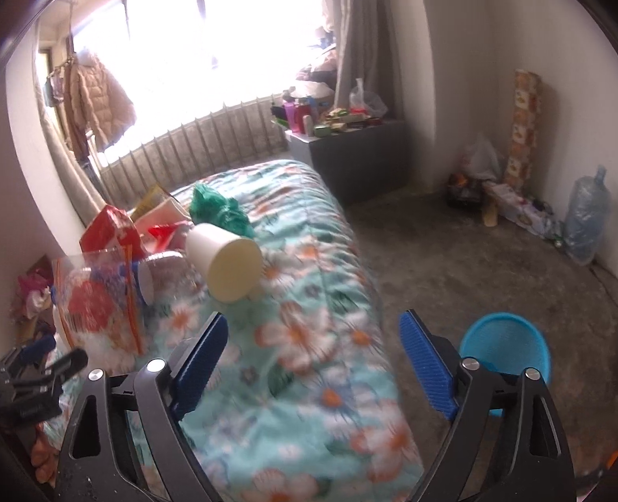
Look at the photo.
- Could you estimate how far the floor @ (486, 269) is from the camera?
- 784 mm
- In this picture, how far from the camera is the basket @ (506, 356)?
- 443 mm
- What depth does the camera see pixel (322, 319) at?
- 236 mm
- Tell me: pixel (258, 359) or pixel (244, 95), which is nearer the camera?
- pixel (258, 359)
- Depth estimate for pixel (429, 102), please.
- 968 mm
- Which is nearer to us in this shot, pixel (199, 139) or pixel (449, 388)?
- pixel (449, 388)
